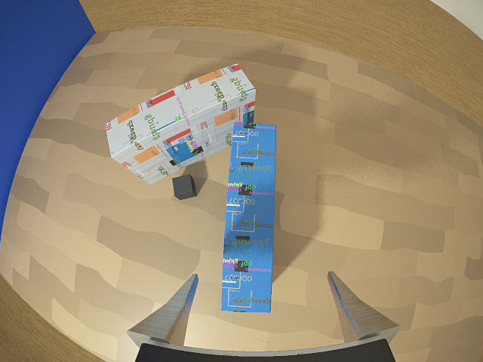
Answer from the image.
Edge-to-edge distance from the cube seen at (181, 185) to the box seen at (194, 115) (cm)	1.5
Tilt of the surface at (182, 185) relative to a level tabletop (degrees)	0
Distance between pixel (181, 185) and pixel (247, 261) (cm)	12.4
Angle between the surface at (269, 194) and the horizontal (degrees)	0
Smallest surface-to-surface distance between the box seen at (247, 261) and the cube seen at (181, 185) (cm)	4.6
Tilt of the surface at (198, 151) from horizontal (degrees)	90
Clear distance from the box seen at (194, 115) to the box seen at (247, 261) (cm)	1.3
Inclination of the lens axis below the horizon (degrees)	74
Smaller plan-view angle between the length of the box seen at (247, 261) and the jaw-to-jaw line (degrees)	87
